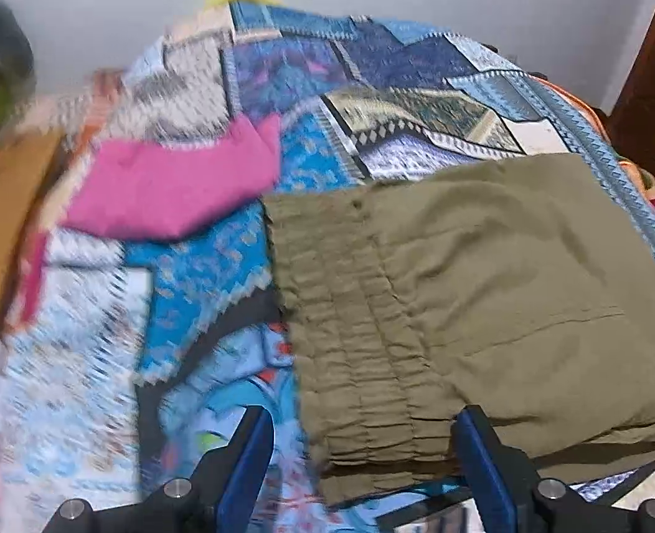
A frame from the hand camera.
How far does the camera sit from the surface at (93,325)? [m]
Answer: 0.279m.
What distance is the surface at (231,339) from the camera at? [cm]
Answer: Somewhere near 20.7cm.
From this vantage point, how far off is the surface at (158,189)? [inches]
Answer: Looks like 15.3in.
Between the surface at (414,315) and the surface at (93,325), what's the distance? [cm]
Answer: Approximately 26.6cm.
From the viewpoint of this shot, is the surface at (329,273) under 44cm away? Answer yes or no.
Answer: yes
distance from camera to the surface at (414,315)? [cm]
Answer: Maybe 16.4cm.
